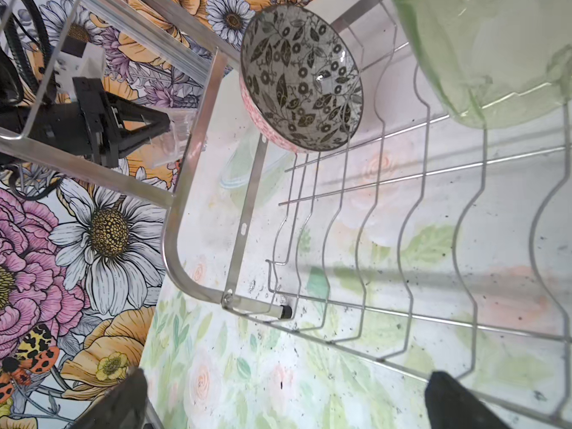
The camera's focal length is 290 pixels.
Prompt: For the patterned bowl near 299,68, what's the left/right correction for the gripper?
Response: Right: 0.016 metres.

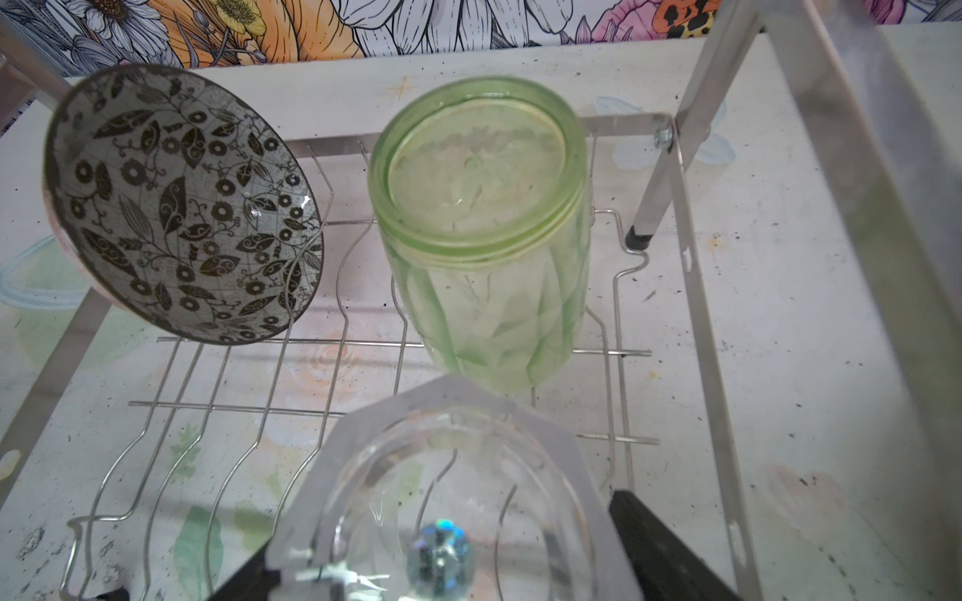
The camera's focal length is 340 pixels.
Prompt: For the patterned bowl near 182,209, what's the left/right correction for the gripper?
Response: Left: 0.157 metres.

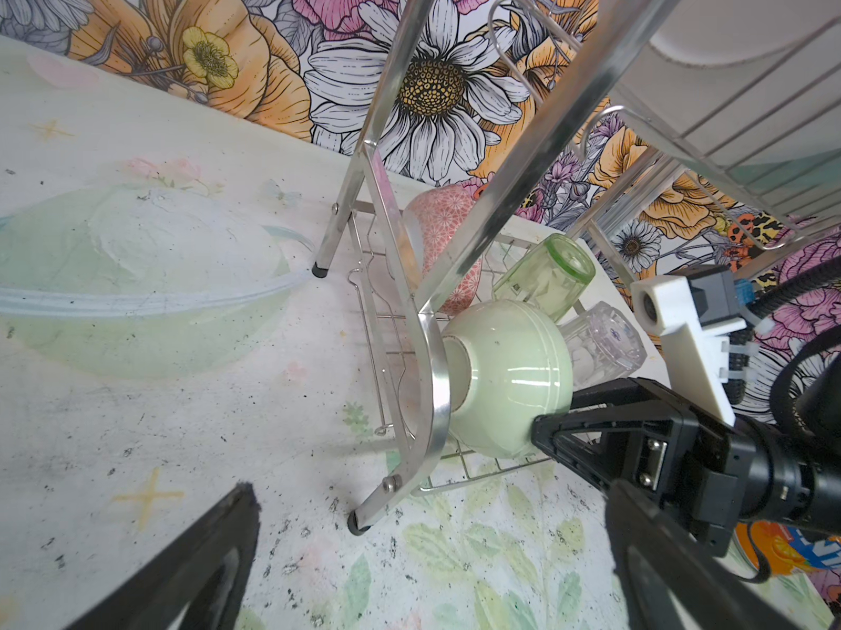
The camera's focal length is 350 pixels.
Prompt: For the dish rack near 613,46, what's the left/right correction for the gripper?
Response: Right: 0.055 metres.

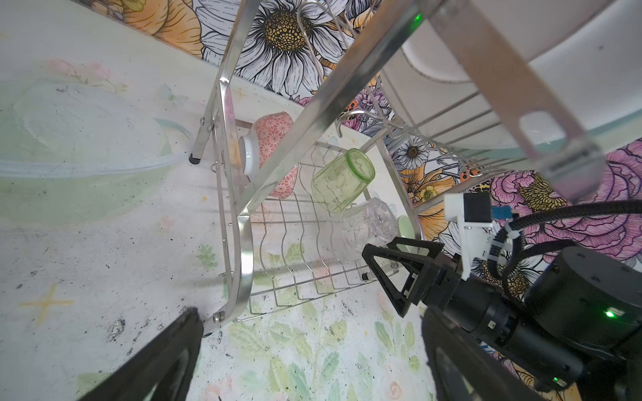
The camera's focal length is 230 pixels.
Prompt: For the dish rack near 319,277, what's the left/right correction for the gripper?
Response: Right: 0.015 metres.

